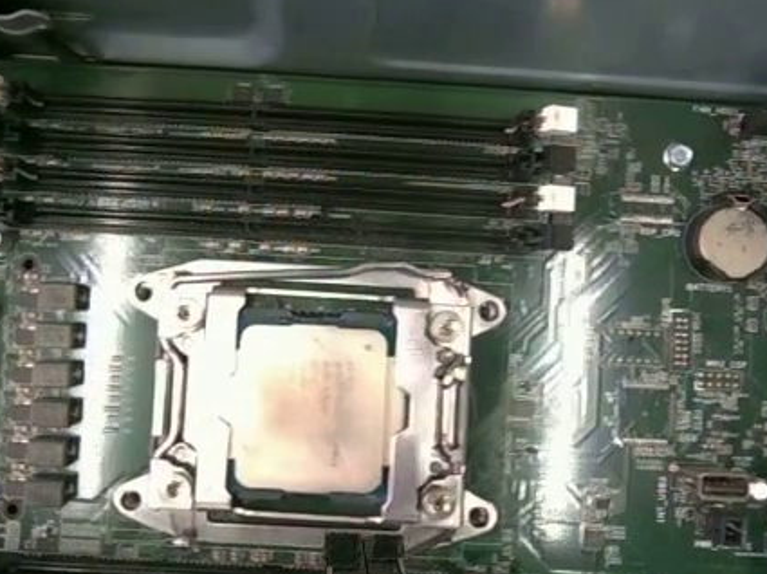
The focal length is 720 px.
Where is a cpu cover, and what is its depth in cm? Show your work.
Pixel: (428, 394)
Edges: (291, 545), (302, 265)
Apparent size = √((302 - 291)² + (545 - 265)²) = 280 px
Actual size ≈ 7.5 cm
Distance from the camera = focal length · actual size / apparent size = 720 · 7.5 / 280 = 19.3 cm
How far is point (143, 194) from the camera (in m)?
0.194
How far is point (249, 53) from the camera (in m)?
0.193
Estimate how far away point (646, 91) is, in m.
0.199
